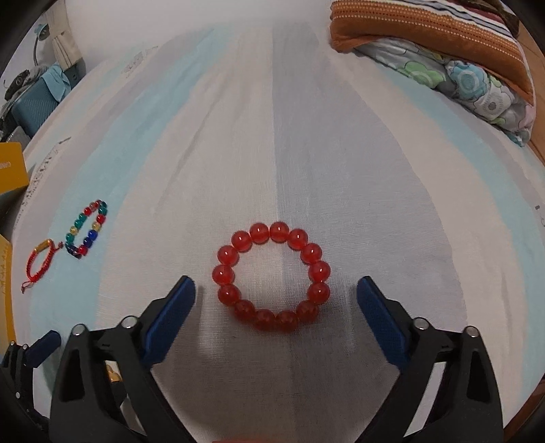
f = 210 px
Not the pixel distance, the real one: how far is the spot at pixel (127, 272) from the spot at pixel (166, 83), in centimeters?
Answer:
Somewhere around 41.4 cm.
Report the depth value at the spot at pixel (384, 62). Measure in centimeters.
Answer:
The spot at pixel (384, 62) sits about 42.9 cm away.
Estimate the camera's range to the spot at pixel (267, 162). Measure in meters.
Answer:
It's 0.188 m away.
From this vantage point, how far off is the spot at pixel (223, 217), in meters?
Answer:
About 0.157 m.
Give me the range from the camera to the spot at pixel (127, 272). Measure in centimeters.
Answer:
About 13.1 cm from the camera.
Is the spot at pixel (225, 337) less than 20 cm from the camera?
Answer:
Yes
